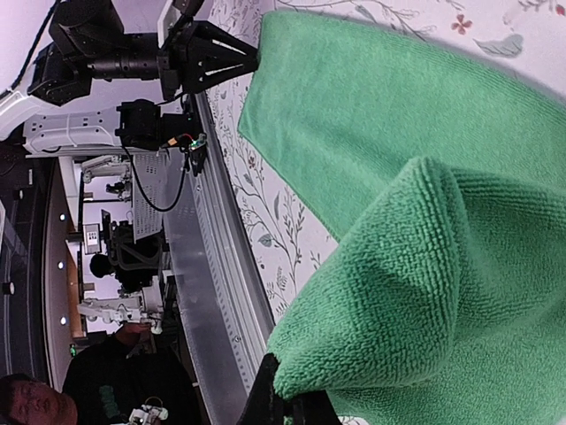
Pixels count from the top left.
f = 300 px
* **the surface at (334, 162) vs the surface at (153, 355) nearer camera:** surface at (334, 162)
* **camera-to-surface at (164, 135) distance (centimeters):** 51
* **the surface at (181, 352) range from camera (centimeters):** 99
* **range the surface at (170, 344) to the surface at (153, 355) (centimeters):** 11
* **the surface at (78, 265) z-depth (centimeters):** 290
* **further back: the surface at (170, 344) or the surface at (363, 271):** surface at (170, 344)
